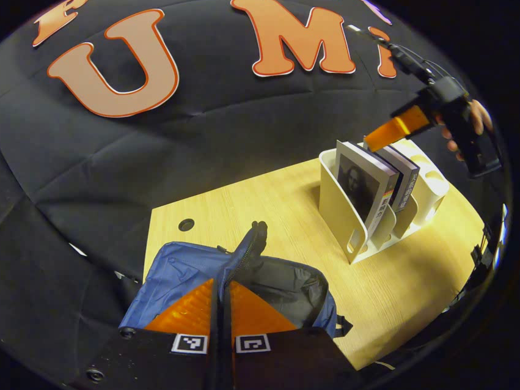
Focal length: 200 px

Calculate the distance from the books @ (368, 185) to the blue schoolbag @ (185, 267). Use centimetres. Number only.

42.2

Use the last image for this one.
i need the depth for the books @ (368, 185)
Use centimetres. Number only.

36.0

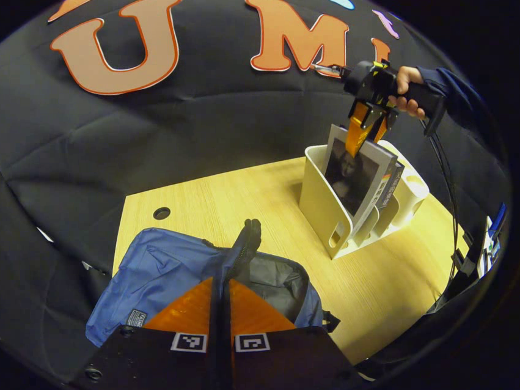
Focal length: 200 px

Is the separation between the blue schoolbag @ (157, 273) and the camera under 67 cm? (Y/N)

Y

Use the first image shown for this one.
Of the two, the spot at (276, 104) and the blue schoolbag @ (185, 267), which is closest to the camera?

blue schoolbag @ (185, 267)

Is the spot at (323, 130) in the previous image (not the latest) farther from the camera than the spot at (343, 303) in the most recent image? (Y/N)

Y

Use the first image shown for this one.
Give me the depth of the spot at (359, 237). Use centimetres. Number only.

37.5

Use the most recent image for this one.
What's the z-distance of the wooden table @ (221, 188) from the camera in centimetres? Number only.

65.8

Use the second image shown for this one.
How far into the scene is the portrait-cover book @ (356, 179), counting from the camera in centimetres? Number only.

36.7

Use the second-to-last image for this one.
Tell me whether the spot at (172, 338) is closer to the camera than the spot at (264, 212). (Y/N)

Y

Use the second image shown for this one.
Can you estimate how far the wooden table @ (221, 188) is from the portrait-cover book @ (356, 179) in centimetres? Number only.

44.1

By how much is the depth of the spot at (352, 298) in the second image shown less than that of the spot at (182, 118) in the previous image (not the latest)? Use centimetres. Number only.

11.2

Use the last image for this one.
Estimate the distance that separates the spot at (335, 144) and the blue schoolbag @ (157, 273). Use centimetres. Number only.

46.8

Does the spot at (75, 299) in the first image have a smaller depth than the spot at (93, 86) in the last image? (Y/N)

N

